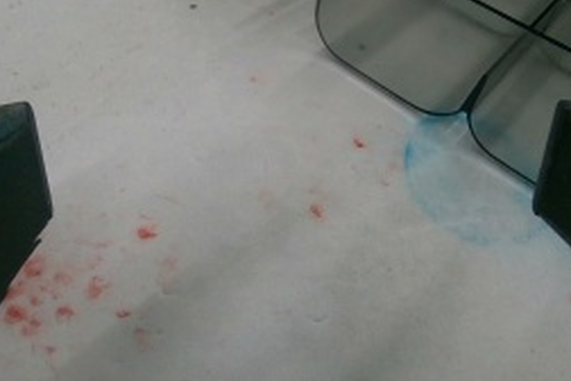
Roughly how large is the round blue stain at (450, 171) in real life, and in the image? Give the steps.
Physical span: about 4.5 cm
Endpoints: (412, 131), (516, 242)
Span in the image = sqrt((516 - 412)^2 + (242 - 131)^2) = 152 px
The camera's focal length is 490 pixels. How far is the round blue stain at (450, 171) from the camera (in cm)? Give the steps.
Depth = focal length * physical span / span in the image = 490 * 4.5 / 152 = 14.5 cm
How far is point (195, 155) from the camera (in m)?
0.145
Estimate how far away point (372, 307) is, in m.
0.121
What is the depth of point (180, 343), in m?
0.112
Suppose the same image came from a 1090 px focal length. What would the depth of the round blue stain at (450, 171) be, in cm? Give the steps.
Depth = focal length * physical span / span in the image = 1090 * 4.5 / 152 = 32.3 cm
